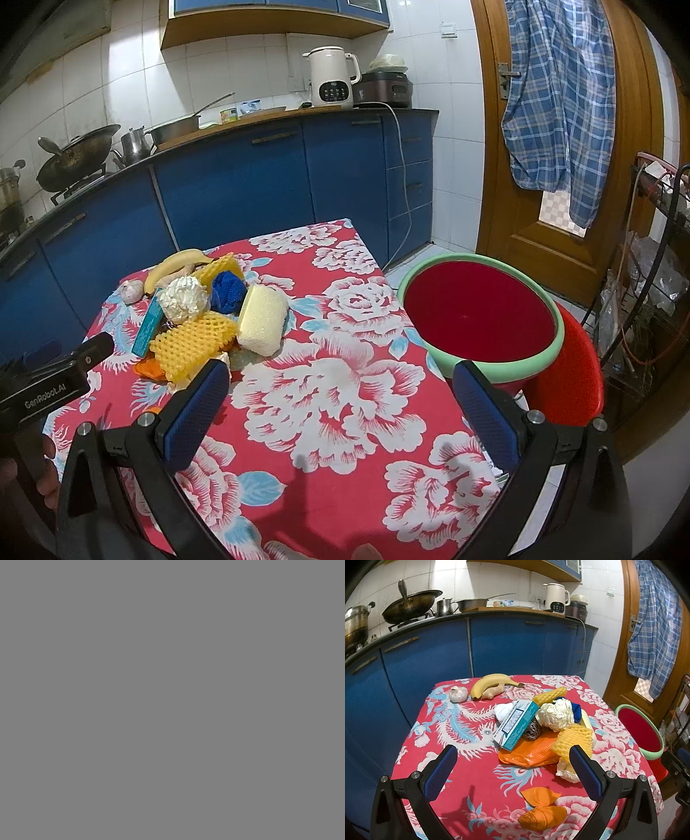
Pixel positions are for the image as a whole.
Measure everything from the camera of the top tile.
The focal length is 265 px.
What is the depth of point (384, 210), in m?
1.131
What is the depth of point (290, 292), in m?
0.357
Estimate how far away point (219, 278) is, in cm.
30.7
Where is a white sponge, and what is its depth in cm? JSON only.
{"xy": [262, 321], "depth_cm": 26.5}
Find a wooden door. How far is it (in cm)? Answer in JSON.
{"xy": [497, 186], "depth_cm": 103.3}
